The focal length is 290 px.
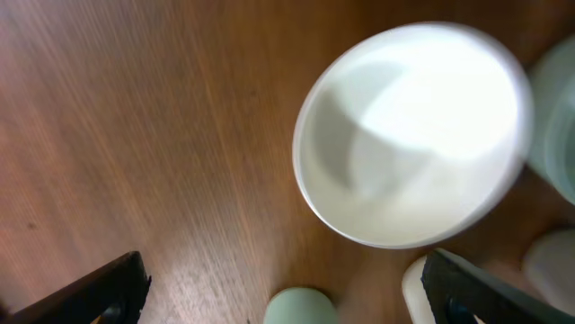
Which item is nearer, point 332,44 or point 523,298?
point 523,298

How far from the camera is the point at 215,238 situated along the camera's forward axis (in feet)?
0.733

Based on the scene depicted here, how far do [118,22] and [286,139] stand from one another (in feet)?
0.403

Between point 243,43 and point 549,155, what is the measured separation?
20.1cm

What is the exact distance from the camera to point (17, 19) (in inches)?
6.67

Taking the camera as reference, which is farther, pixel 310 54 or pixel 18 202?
pixel 18 202

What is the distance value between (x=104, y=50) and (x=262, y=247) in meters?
0.171

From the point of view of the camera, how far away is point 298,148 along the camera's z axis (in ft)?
0.649

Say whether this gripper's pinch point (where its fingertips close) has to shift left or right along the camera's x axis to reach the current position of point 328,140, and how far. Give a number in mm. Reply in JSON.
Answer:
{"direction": "right", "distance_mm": 28}

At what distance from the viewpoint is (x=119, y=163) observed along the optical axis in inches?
7.91

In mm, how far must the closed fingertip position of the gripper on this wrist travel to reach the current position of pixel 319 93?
124

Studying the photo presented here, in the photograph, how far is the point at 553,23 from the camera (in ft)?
0.584

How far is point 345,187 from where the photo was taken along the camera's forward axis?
212 mm

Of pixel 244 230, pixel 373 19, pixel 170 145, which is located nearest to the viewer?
pixel 373 19

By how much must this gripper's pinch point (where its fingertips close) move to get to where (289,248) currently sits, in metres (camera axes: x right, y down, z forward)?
(0.002, 0.033, 0.133)

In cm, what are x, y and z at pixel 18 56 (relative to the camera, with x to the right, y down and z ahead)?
(-16.5, -6.5, 17.6)

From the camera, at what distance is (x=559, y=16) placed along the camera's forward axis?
17.7cm

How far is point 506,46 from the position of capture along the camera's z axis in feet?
0.596

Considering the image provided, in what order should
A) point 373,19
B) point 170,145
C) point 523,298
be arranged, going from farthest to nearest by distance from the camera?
1. point 170,145
2. point 373,19
3. point 523,298

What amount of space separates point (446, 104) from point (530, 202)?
4.27 inches

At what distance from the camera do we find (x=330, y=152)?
20.2cm

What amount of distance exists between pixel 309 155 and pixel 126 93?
0.126m

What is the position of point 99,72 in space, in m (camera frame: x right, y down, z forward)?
(-0.119, -0.056, 0.180)

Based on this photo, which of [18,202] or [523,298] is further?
[18,202]

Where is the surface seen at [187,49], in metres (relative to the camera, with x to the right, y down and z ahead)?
(-0.062, -0.069, 0.178)

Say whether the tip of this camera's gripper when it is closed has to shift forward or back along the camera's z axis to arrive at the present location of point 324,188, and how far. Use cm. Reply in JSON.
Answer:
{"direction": "forward", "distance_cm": 11.3}

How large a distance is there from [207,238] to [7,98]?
0.157m
